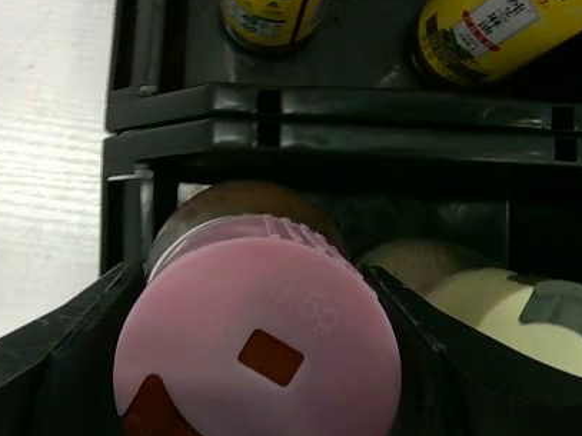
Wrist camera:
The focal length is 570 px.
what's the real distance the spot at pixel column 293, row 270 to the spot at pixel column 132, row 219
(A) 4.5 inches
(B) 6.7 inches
A
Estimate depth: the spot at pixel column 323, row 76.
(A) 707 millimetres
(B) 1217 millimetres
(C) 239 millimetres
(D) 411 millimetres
C
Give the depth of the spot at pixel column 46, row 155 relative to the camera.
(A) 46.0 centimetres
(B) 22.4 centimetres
B
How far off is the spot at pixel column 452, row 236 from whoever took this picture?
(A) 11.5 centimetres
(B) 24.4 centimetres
B
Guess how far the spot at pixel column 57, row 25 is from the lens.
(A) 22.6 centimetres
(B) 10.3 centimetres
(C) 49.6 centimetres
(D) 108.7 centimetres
A
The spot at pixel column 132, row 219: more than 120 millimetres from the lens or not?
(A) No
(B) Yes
B
